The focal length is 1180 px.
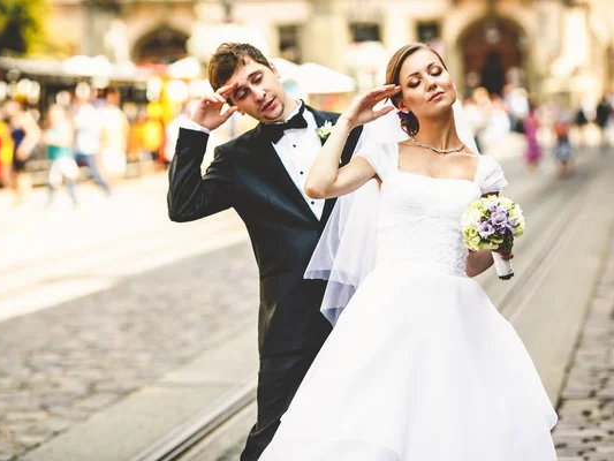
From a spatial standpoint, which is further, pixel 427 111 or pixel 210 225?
pixel 210 225

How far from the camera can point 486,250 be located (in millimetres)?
3905

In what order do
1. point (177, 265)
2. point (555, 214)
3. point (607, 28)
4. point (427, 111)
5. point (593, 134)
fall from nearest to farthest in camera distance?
point (427, 111)
point (177, 265)
point (555, 214)
point (593, 134)
point (607, 28)

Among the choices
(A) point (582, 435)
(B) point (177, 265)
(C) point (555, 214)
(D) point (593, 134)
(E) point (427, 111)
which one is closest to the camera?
(E) point (427, 111)

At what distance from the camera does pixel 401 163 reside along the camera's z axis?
3899 mm

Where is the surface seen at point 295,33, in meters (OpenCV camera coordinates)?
(-0.51, -8.65, 51.84)

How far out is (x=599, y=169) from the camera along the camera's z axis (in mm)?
26180

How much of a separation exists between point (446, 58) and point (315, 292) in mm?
46124

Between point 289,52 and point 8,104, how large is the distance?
28868mm

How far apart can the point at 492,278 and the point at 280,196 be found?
638 cm

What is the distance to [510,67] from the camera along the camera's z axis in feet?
169

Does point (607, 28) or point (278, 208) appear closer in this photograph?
point (278, 208)

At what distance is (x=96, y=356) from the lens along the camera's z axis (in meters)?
7.82

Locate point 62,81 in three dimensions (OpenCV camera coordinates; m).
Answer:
(-5.49, -3.36, 26.42)

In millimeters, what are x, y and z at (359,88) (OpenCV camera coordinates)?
(1787, -4799, 39704)

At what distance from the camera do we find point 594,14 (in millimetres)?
61941

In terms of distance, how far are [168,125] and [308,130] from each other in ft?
78.1

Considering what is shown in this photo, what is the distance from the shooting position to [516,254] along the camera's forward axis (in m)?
12.0

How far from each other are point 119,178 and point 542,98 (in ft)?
86.7

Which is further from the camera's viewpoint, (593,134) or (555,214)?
(593,134)

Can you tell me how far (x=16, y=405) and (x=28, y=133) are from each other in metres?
16.2

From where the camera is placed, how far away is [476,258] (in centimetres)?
394

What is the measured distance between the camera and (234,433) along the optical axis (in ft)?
18.9
